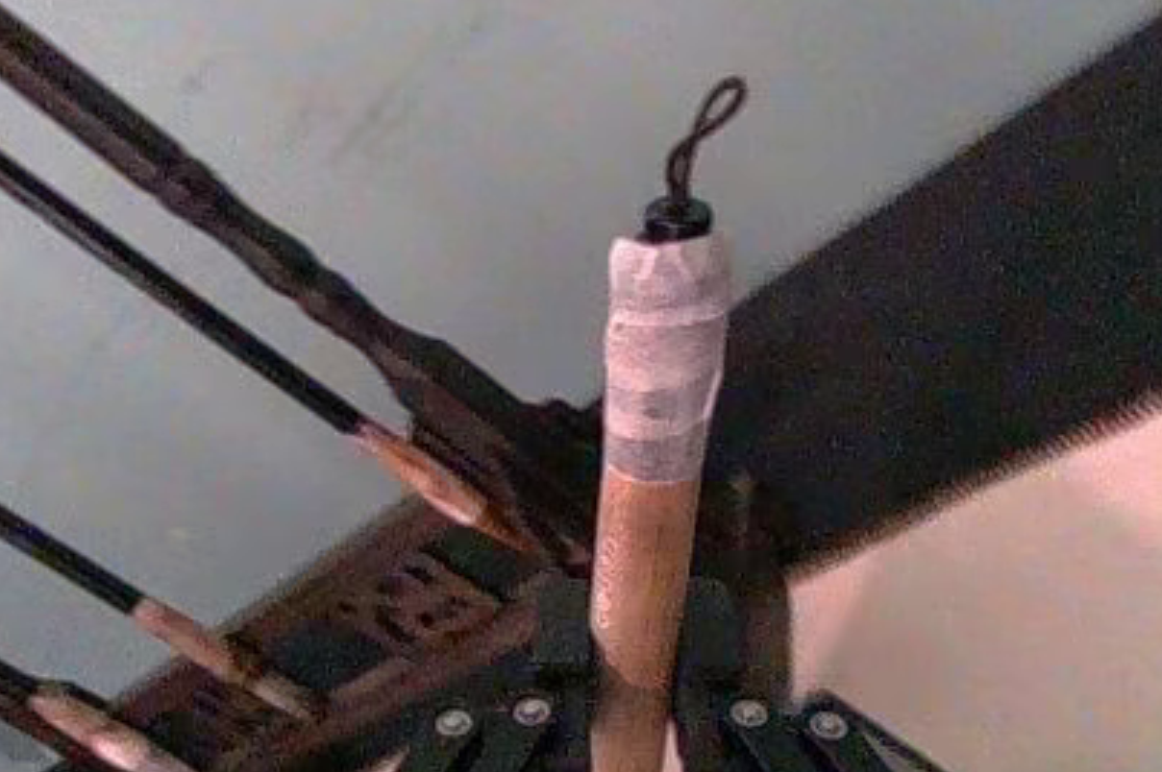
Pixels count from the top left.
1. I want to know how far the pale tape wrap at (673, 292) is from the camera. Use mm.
Approximately 121mm.
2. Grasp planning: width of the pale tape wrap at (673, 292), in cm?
Approximately 1.3cm.
